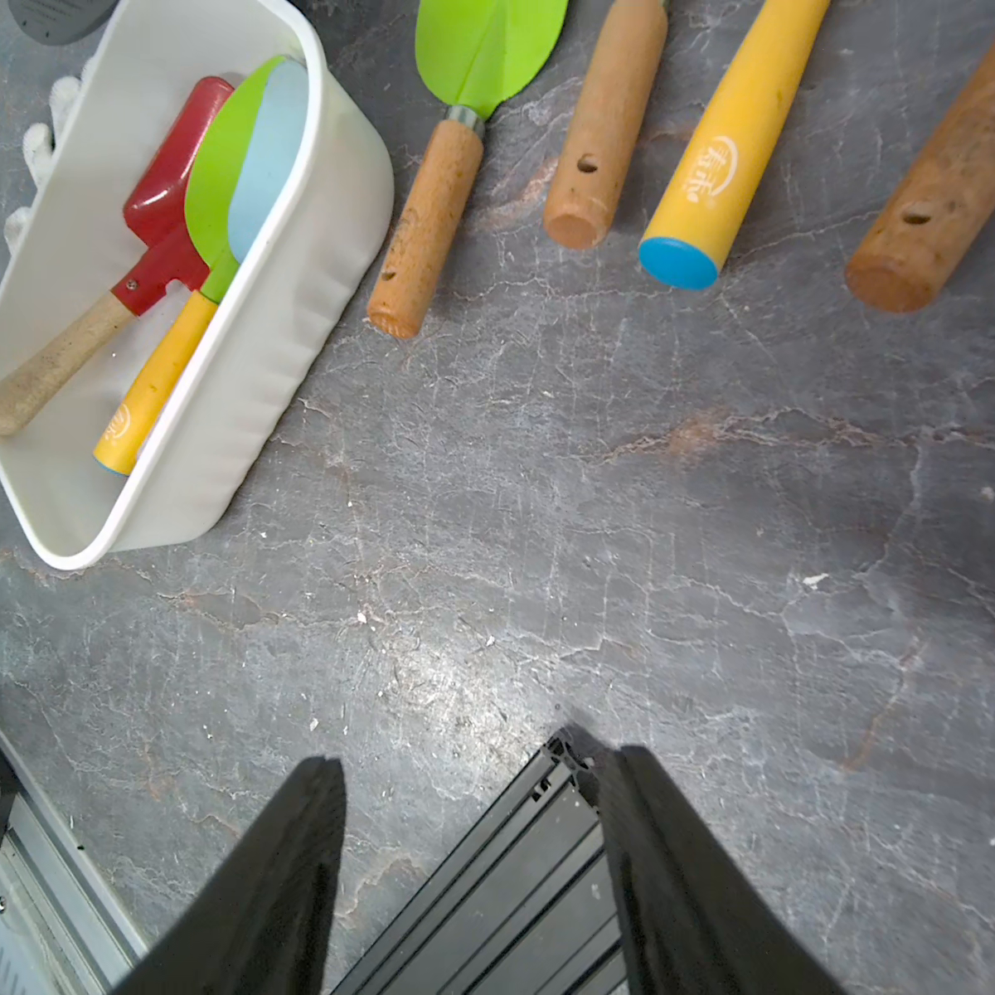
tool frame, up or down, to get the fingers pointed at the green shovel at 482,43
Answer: up
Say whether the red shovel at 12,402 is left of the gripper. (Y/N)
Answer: Y
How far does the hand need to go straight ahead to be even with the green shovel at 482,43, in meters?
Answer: 0.224 meters
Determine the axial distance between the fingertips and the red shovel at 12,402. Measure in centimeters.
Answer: 21.6 centimeters
